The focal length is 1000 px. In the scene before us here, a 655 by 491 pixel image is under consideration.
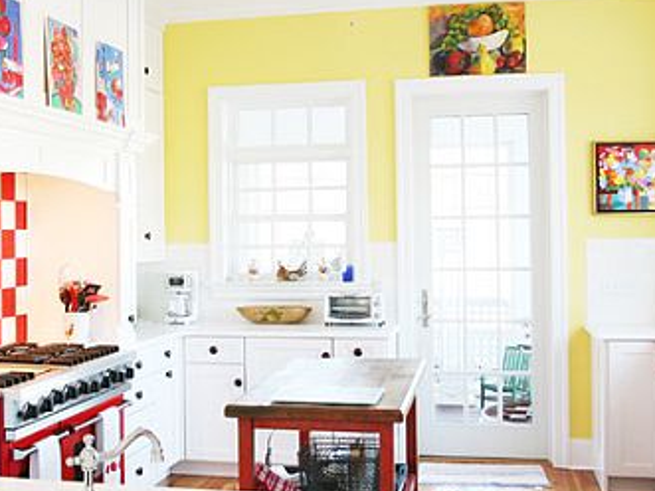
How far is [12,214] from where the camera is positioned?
15.8 ft

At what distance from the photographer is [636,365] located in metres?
5.53

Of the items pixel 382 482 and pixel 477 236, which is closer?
pixel 382 482

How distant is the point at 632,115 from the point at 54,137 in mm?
3482

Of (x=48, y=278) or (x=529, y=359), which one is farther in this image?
(x=529, y=359)

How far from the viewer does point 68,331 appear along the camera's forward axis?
487cm

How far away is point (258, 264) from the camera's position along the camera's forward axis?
6.41 m

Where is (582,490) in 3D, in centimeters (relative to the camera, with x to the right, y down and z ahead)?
(136, 131, 567)

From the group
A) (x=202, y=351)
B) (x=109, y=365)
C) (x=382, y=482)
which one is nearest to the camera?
(x=382, y=482)

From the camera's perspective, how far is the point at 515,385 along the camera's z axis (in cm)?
630

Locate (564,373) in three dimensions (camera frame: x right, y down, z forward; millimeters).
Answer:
(1378, 740, 6104)

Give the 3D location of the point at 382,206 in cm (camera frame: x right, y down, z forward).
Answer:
(33, -25, 624)

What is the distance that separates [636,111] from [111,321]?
3300 mm

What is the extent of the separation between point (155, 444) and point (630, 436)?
413 centimetres

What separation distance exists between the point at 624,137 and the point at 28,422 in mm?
3948

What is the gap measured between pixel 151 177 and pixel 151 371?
1511 millimetres

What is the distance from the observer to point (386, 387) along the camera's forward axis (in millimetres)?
3962

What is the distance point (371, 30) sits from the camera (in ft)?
20.5

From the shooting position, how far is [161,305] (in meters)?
6.21

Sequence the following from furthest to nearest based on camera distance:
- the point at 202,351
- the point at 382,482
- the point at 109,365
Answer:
the point at 202,351 > the point at 109,365 > the point at 382,482

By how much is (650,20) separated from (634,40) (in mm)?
143

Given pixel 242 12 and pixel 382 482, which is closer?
pixel 382 482

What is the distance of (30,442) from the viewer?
357 cm
